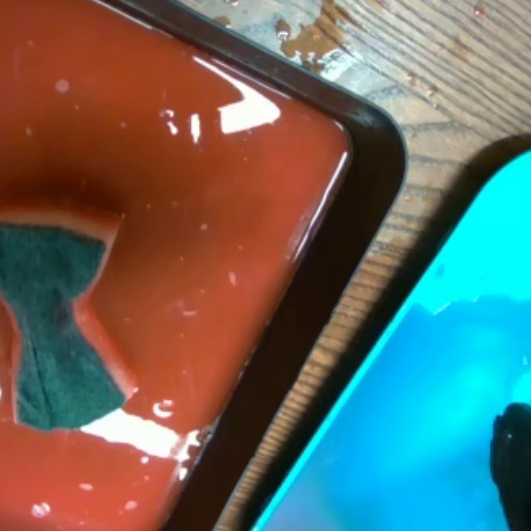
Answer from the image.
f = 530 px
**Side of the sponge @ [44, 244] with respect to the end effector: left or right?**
Left, that's it.

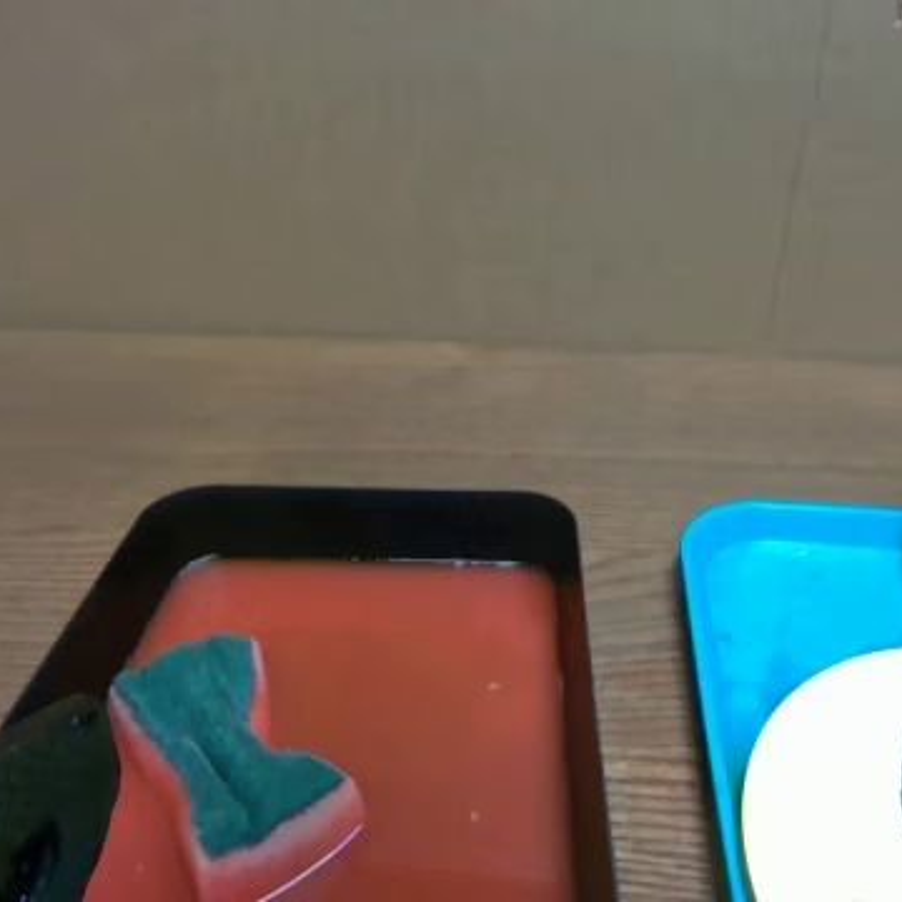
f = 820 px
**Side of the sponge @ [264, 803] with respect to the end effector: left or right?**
Left, that's it.

